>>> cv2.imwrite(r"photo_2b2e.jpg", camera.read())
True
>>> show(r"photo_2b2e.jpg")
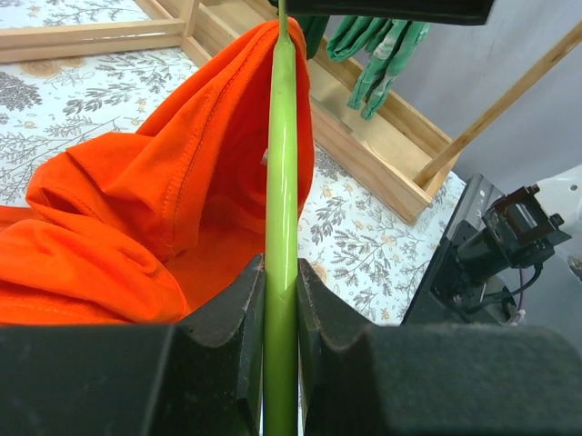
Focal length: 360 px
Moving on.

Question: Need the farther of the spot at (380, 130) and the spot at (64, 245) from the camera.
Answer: the spot at (380, 130)

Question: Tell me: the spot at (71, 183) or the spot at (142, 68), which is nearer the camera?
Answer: the spot at (71, 183)

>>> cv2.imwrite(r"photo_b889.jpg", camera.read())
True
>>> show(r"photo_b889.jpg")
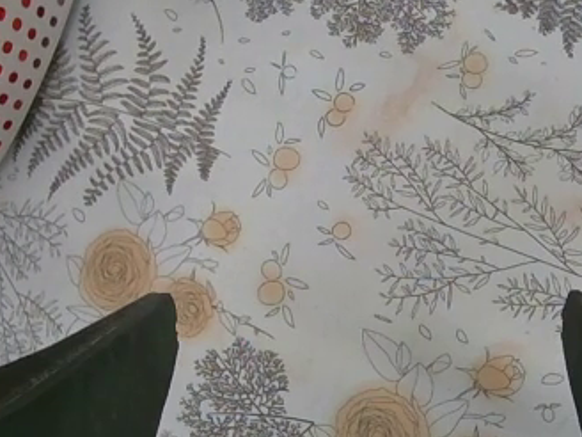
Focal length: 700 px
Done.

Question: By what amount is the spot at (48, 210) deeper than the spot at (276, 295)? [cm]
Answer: 4.9 centimetres

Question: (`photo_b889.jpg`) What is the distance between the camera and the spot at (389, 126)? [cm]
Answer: 30.7 centimetres

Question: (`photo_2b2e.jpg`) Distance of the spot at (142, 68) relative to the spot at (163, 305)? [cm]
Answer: 39.5 centimetres

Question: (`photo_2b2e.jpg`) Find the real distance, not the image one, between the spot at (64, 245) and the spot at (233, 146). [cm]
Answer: 12.2 centimetres

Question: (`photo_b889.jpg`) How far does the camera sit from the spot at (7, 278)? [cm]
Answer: 36.5 centimetres

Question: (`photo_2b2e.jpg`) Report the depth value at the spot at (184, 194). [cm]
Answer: 23.6 centimetres

